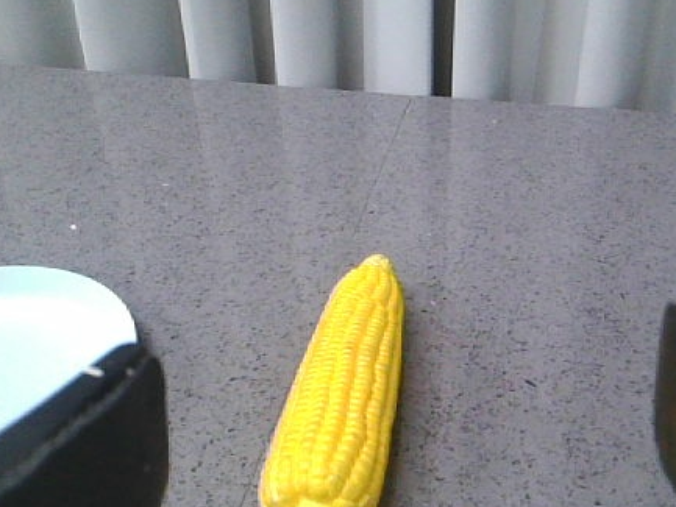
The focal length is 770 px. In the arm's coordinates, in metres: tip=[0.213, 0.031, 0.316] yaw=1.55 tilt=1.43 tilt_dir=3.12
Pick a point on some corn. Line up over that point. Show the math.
Corn: at (328, 456)
Going straight down, the gripper lands: below the image
Error right in the image ≈ -0.040 m
Error up in the image ≈ 0.131 m
Image right, in the arm's axes = (cos(yaw), sin(yaw)) = (cos(1.55), sin(1.55)) = (0.021, 1.000)
Image up, in the arm's axes = (-sin(yaw), cos(yaw)) = (-1.000, 0.021)
Move = error right × image right + error up × image up = -0.040 × (0.021, 1.000) + 0.131 × (-1.000, 0.021) = (-0.132, -0.037) m
New position = tip + move = (0.213, 0.031) + (-0.132, -0.037) = (0.081, -0.006) m
Distance to move = √((-0.132)² + (-0.037)²) = 0.137 m
Lined up already (within 0.02 m)? 0.137 ≥ 0.02, so no
